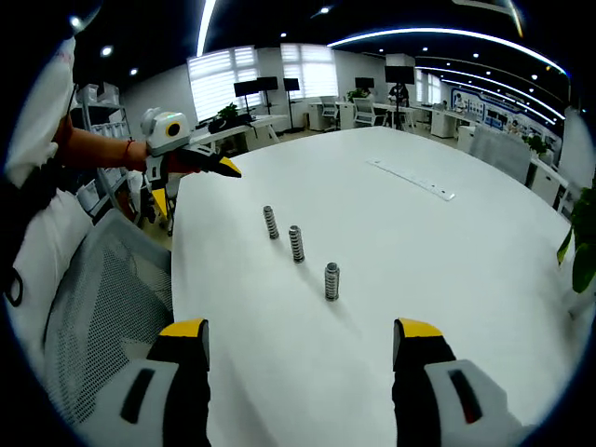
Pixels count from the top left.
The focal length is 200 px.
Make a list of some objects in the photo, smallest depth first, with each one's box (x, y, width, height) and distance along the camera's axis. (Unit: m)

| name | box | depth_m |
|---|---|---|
| metal spring | [325, 263, 15, 38] | 0.197 |
| metal spring | [289, 225, 16, 38] | 0.255 |
| metal spring | [263, 206, 16, 33] | 0.303 |
| white ruler | [367, 159, 88, 42] | 0.417 |
| white office desk | [190, 115, 98, 34] | 1.814 |
| green potted plant | [218, 103, 20, 17] | 2.462 |
| white office chair | [353, 98, 33, 28] | 3.088 |
| green potted plant | [346, 88, 20, 14] | 3.327 |
| black monitor | [234, 80, 27, 17] | 3.330 |
| black monitor | [257, 76, 21, 15] | 3.455 |
| black monitor | [283, 78, 17, 13] | 3.769 |
| white office chair | [320, 97, 19, 35] | 3.807 |
| black monitor | [355, 77, 19, 11] | 4.367 |

